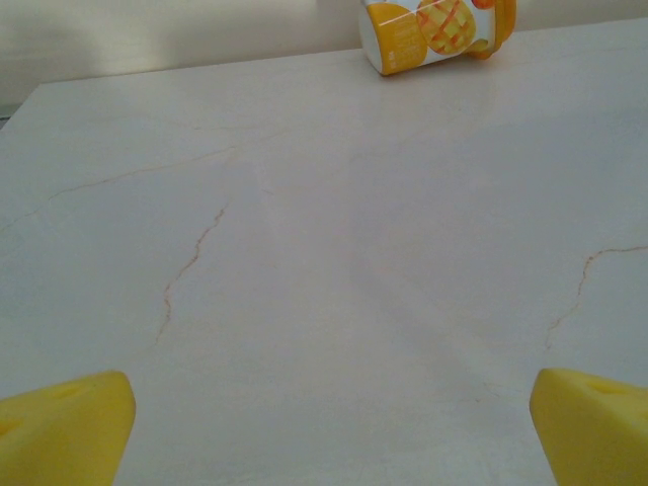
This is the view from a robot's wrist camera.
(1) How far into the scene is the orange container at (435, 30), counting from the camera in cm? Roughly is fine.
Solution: 32 cm
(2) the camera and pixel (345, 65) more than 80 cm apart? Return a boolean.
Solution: false
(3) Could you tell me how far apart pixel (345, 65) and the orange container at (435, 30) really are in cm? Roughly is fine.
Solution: 9 cm
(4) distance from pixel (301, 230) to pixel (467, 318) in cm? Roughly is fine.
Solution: 10 cm
